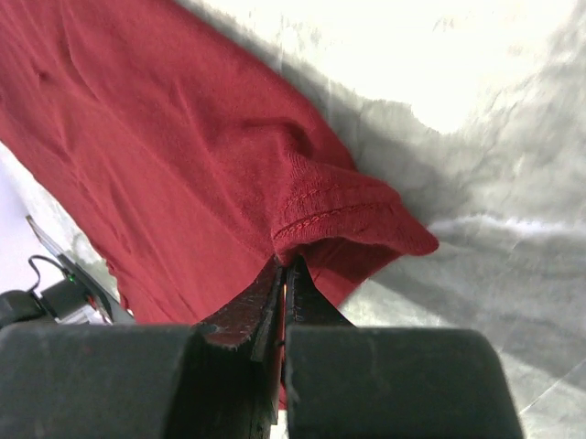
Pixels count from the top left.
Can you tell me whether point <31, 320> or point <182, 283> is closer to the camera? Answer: Point <182, 283>
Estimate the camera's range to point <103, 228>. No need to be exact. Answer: 36 centimetres
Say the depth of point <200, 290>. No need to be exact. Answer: 26 centimetres
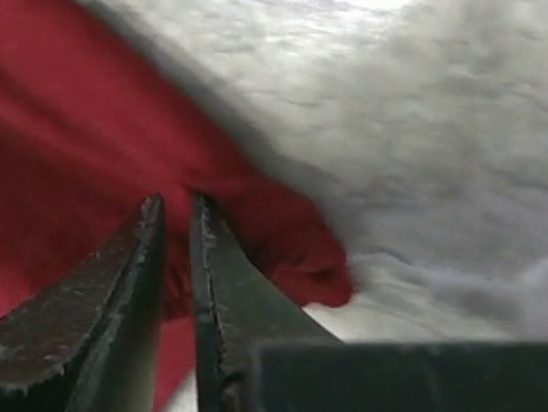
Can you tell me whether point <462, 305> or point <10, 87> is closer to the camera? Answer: Point <462, 305>
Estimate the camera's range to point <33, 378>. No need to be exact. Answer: 6 centimetres
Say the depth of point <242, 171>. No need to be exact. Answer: 15 centimetres
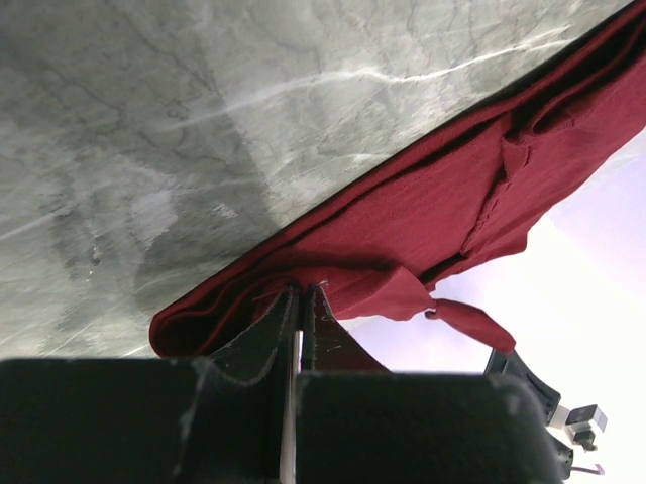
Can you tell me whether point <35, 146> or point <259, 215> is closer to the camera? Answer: Point <35, 146>
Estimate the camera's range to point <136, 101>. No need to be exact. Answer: 6 centimetres
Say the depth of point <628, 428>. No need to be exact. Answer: 78 centimetres
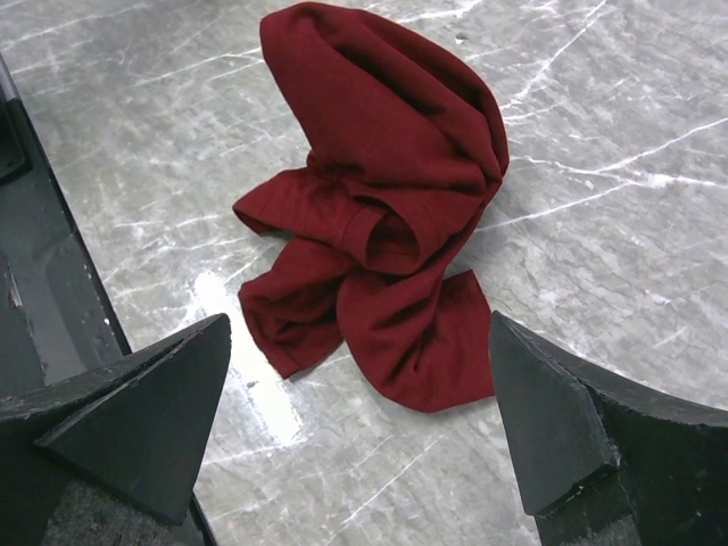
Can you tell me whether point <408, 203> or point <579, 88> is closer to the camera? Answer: Point <408, 203>
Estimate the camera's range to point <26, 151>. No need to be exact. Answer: 47 centimetres
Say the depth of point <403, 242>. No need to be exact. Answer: 32 centimetres
